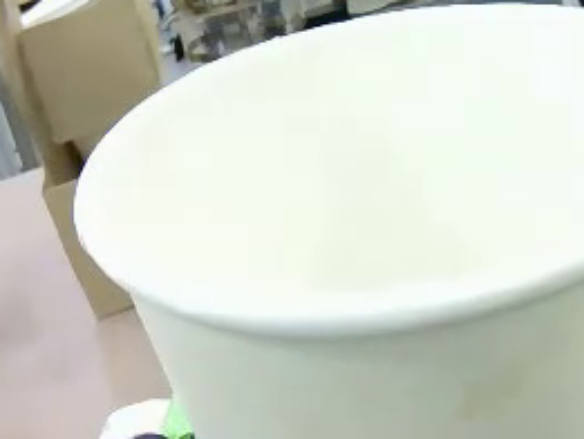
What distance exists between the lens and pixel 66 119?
55.3 cm

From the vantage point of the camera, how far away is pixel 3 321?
539 millimetres

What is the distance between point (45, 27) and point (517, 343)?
49.8 cm

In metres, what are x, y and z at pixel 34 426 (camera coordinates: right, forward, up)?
(-0.141, 0.422, -0.113)

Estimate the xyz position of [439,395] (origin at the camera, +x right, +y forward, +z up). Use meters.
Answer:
(0.014, 0.080, -0.018)

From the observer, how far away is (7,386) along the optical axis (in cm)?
46.6

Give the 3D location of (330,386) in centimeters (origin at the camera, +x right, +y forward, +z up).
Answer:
(0.4, 8.2, -1.7)

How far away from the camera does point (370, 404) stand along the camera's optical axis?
0.082 metres

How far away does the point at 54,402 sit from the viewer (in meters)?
0.439

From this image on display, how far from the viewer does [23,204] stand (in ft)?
2.400

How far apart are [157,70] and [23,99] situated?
3.85 inches

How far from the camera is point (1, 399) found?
0.455m

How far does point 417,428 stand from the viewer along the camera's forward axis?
0.083 meters

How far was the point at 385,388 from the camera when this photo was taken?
0.262 feet
